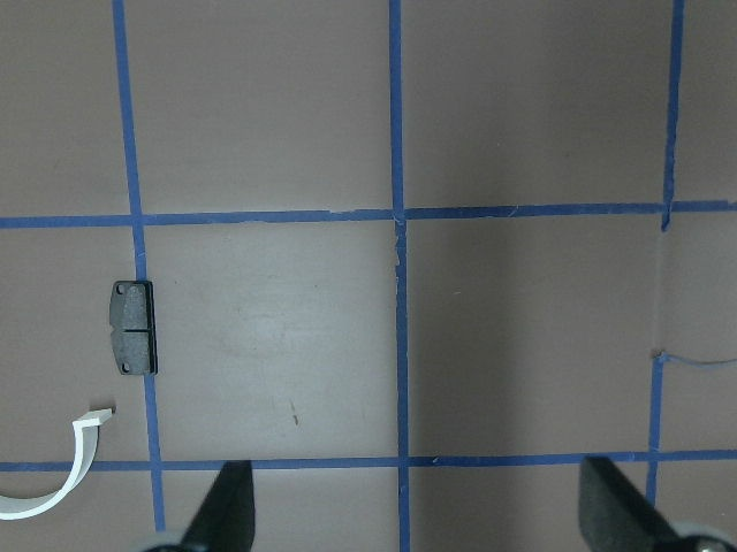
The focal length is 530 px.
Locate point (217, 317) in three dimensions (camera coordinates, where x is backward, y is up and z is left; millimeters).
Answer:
(-503, -38, 146)

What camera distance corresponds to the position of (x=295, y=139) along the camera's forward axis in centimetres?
48.0

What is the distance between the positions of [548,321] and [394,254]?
0.158m

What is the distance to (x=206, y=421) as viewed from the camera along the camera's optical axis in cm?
51.7

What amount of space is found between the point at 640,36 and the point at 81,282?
55.2 cm

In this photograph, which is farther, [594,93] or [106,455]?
[106,455]

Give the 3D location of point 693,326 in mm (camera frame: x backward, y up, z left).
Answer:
(-499, -45, -302)

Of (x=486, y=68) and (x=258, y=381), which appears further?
(x=258, y=381)

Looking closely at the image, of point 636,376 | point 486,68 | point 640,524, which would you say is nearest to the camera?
point 640,524

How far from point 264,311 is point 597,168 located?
331 millimetres

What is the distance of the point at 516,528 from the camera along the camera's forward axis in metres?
0.528

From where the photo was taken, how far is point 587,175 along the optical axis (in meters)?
0.481

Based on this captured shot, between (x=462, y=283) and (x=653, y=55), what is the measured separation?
0.259m

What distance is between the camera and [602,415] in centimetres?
51.2

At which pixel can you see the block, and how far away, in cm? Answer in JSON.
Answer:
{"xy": [133, 327], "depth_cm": 49.5}

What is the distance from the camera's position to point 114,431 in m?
0.519

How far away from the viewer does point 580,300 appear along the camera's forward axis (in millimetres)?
497

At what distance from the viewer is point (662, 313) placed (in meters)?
0.498
